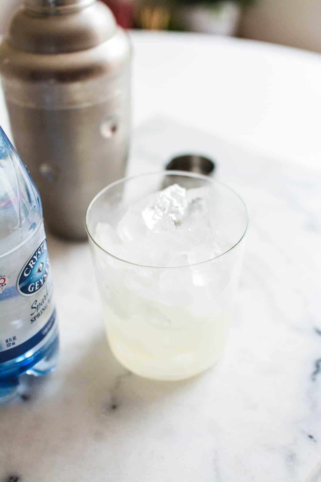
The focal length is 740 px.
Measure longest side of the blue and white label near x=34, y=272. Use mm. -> 30
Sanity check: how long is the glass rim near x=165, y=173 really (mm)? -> 92
